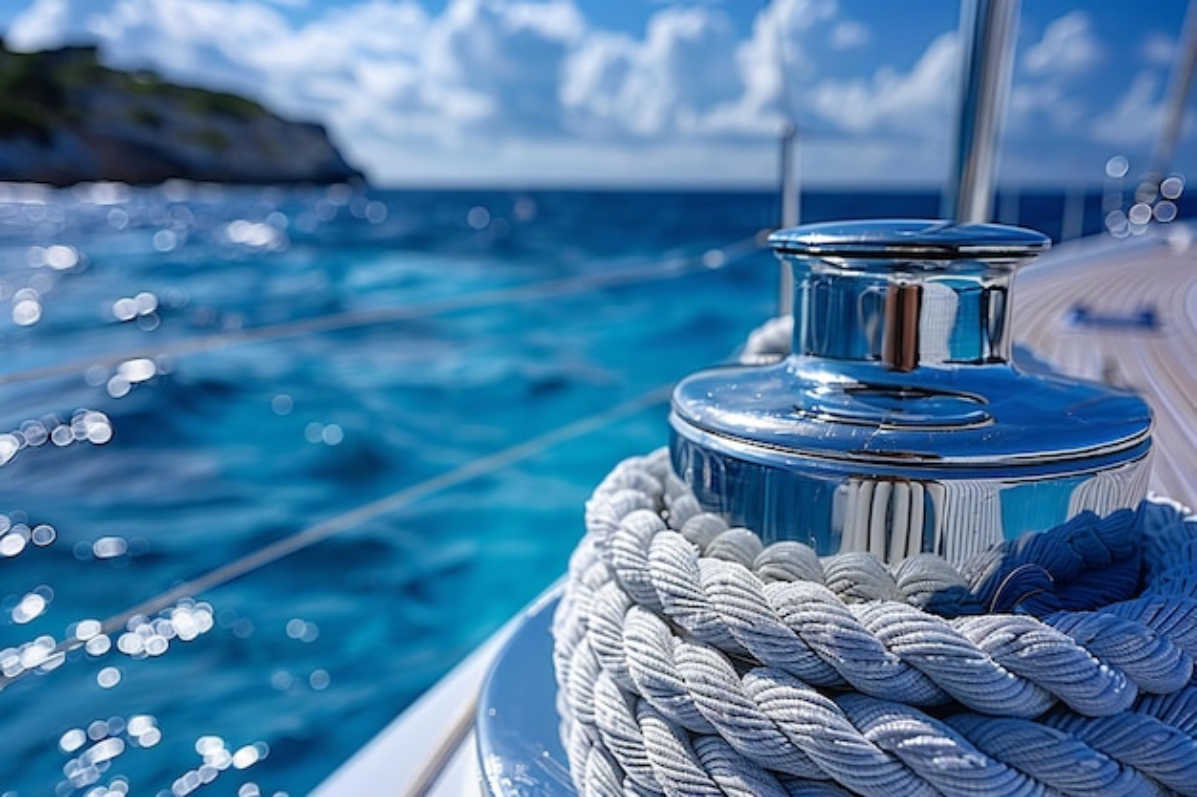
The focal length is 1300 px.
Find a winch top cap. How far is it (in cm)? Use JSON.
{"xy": [911, 239], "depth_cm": 41.2}
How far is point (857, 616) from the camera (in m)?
0.38
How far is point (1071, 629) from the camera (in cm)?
36.8
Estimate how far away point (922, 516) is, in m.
0.39
